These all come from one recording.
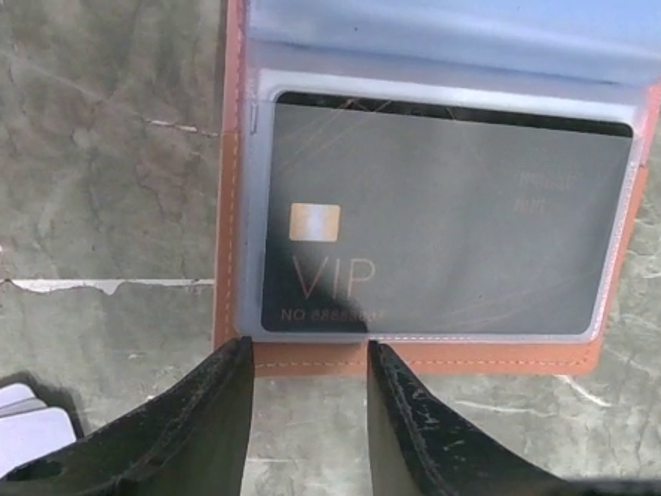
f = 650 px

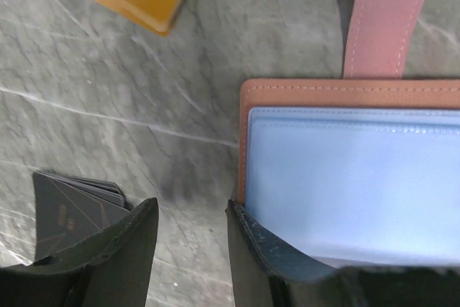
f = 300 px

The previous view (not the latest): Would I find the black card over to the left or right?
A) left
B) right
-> B)
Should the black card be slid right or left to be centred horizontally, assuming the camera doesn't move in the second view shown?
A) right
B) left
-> A)
